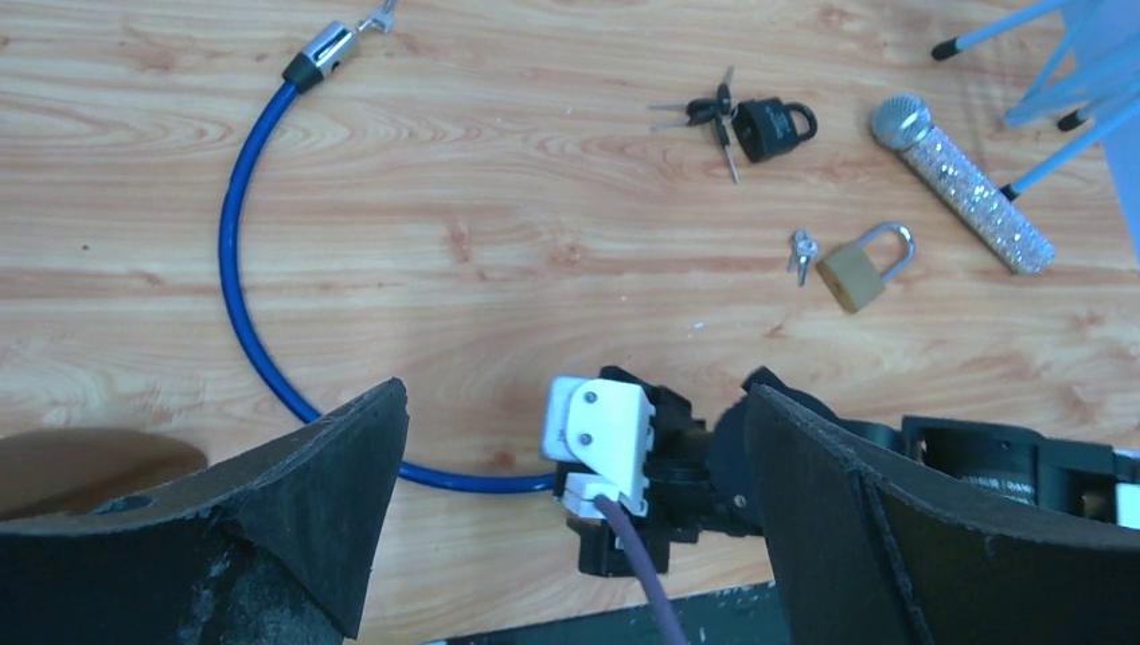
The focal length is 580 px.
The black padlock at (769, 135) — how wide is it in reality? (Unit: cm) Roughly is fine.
5 cm
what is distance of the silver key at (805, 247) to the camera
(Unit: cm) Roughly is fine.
54 cm
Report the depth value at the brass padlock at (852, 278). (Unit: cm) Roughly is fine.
53 cm
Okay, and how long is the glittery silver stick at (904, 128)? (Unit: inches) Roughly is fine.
9 in
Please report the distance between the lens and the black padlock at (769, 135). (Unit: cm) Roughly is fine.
53 cm
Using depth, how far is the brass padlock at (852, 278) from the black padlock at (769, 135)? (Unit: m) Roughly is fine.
0.15 m
